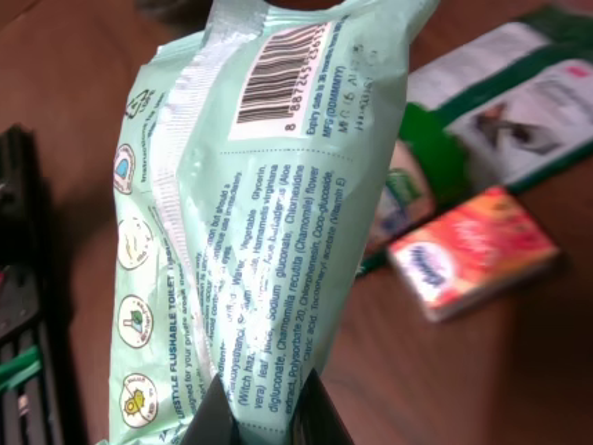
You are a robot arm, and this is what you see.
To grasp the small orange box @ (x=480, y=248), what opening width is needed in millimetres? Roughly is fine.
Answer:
roughly 52 mm
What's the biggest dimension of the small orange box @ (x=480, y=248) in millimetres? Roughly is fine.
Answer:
roughly 75 mm
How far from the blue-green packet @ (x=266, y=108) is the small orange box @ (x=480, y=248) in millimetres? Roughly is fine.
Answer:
roughly 198 mm
